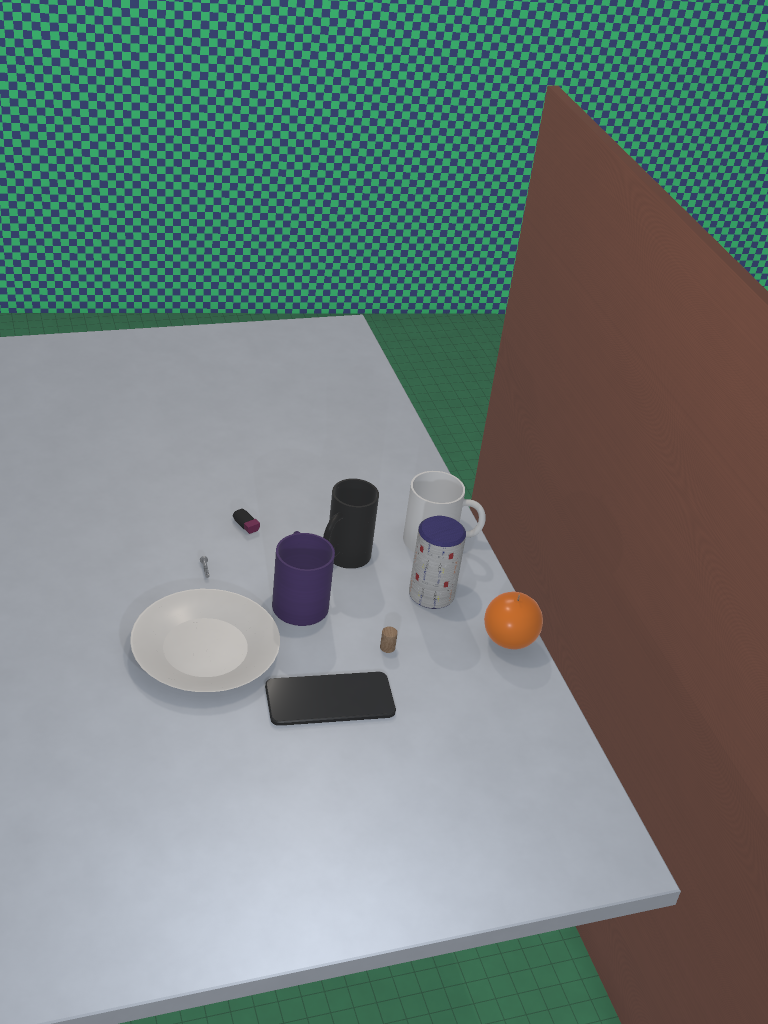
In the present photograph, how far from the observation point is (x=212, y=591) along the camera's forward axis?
5.965ft

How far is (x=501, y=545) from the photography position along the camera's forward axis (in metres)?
2.750

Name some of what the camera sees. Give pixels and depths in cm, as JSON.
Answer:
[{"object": "phone", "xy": [329, 698], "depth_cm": 169.9}, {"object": "mug", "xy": [352, 522], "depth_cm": 186.3}]

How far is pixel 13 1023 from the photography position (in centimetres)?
131.9

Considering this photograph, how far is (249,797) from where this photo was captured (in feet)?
5.155

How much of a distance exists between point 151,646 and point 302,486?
0.426m

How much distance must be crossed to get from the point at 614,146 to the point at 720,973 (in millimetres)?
1319

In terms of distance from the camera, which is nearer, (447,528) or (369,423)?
(447,528)

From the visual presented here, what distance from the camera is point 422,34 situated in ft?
12.532

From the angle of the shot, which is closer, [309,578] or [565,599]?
[309,578]

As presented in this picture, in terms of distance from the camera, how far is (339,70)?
12.609 ft

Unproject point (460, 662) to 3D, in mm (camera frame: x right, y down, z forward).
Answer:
(103, 203, 1788)

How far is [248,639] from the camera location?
1772 millimetres

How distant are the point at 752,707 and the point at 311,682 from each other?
0.650m

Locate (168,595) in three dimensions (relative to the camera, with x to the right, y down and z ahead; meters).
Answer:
(-0.293, 0.114, 1.802)

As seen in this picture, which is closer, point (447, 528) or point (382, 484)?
point (447, 528)

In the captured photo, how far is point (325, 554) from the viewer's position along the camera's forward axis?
181.4cm

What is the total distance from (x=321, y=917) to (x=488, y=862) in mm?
210
